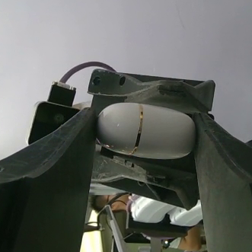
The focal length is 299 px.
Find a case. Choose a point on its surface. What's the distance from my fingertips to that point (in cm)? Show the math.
Where the fingertips would meet: pixel (144, 121), depth ≈ 14.9 cm
Case: pixel (145, 132), depth ≈ 13.0 cm
Ahead = object depth − fingertip depth = 13.0 − 14.9 = -1.9 cm
Right of the fingertips ≈ 0.1 cm
Down from the fingertips ≈ 0.3 cm
Total distance = √(ahead² + right² + down²) = √((-1.9)² + 0.1² + 0.3²) = 1.9 cm
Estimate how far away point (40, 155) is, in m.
0.09
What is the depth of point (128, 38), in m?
0.66
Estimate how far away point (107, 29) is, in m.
0.66
